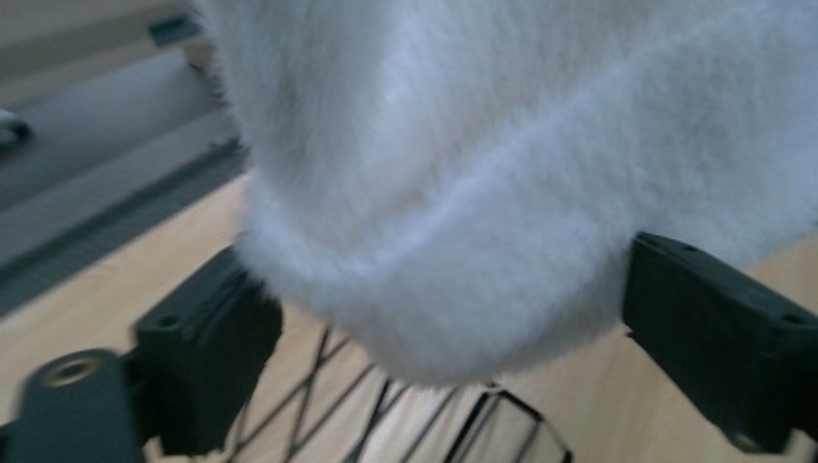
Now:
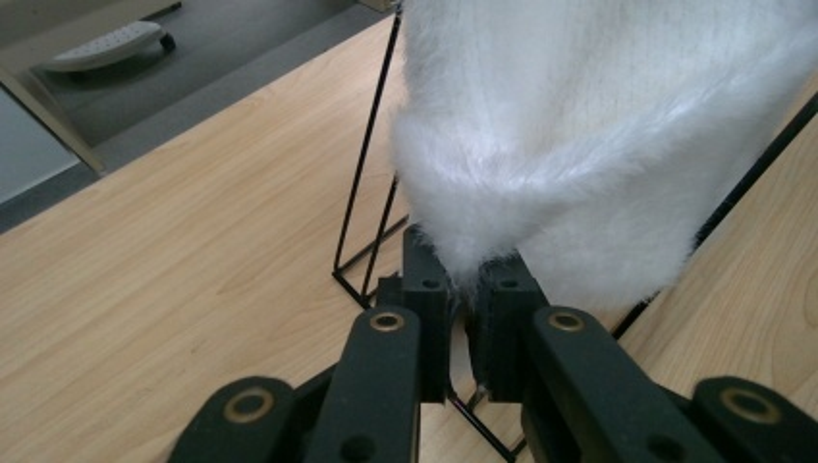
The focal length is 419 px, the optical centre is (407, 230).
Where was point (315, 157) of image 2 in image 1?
hidden
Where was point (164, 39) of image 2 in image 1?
[20, 129]
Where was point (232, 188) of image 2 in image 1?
hidden
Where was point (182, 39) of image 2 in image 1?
[42, 125]
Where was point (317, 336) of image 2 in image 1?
out of view
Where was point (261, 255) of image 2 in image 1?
out of view
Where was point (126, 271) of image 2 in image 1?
out of view
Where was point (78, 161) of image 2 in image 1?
out of view
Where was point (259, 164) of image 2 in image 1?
hidden
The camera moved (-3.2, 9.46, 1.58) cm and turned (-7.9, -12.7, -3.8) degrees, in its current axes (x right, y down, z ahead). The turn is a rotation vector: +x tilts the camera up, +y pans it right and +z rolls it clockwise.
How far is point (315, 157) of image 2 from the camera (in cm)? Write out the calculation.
In image 1: hidden, so can't triangulate
Depth ≈ 36.1 cm
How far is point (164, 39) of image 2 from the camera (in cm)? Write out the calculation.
In image 1: (20, 129)
Lens distortion: small
Corrected for the turn = (20, 129) rotated by (7.9, 12.7, 3.8) degrees = (161, 66)
Parallax in y = 66 − 39 = 27 px
Pixels from centre = 66 − 230 = -164 px
Depth = (focal length × move down − pixels from centre × move ahead) ÷ parallax = (419 × 9.46 − (-164) × 1.58) ÷ 27 = (3963.74 − (-259.12)) ÷ 27 = 4222.86 ÷ 27 = 156.4 cm
